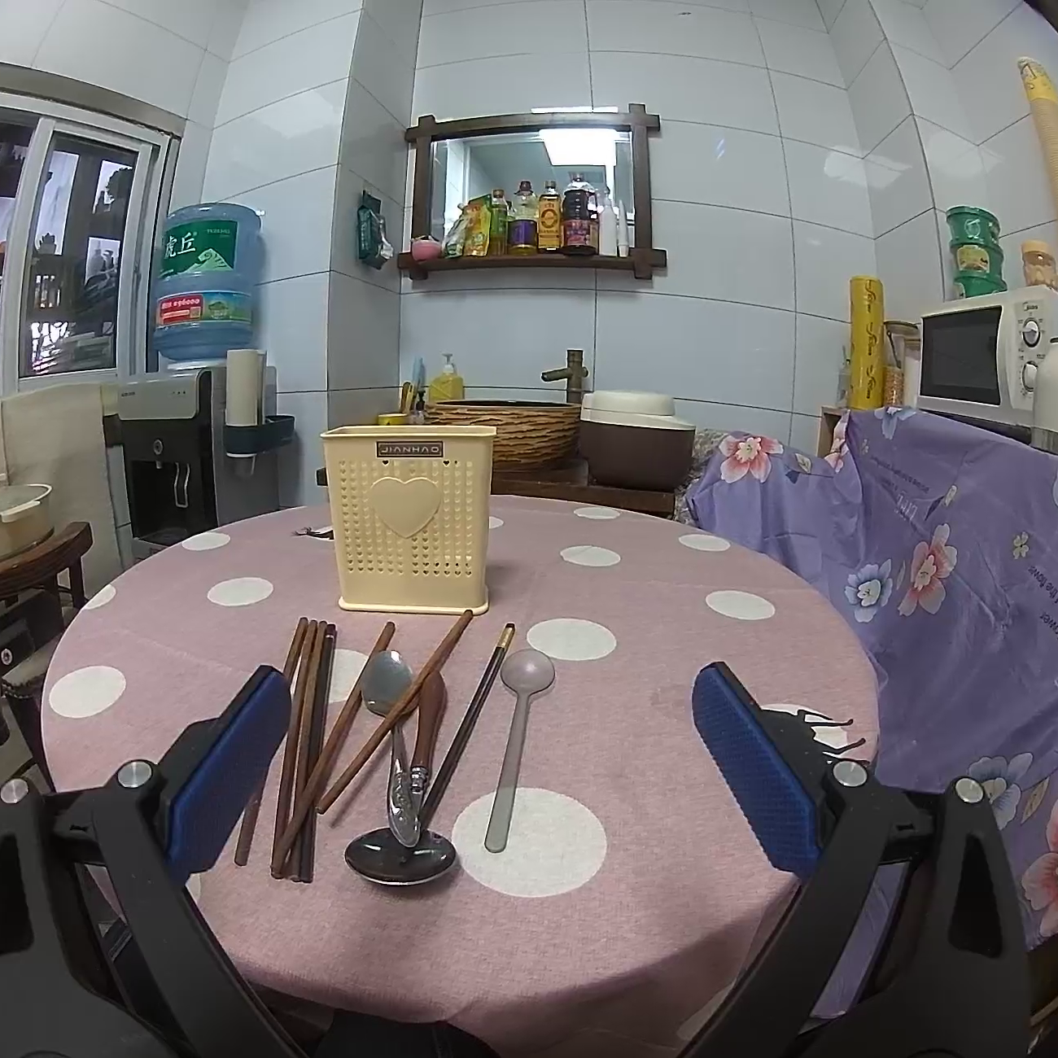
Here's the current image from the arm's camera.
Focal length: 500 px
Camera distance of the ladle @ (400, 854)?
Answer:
About 7.1 in
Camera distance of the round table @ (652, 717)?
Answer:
About 11.4 in
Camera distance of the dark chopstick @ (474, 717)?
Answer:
About 11.5 in
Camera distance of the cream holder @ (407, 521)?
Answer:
About 16.0 in
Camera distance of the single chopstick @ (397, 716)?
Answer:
About 10.9 in
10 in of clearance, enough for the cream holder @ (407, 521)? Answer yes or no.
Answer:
Yes
